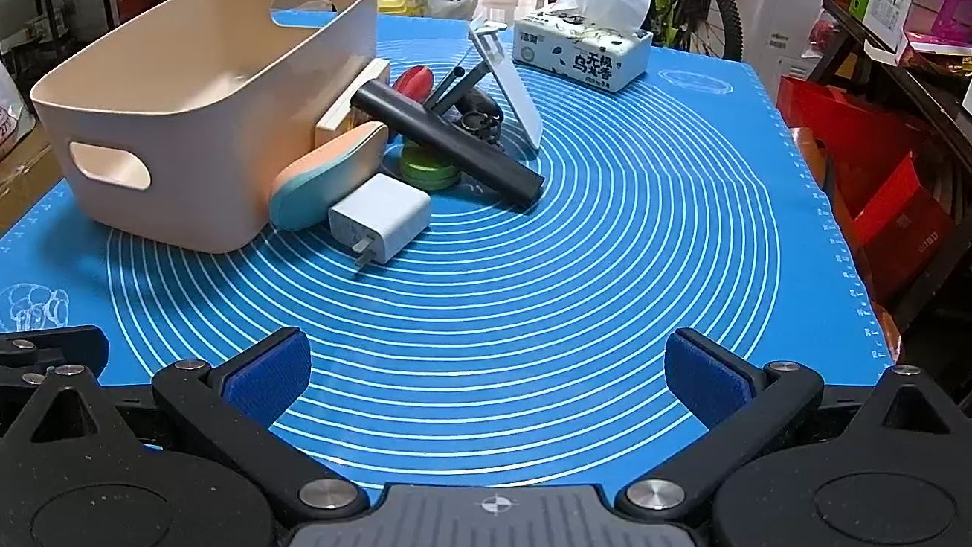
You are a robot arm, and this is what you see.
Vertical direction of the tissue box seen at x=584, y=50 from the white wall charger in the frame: up
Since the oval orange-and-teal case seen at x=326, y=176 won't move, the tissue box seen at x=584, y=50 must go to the left in the image to meet it.
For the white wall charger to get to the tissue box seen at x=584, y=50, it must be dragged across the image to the right.
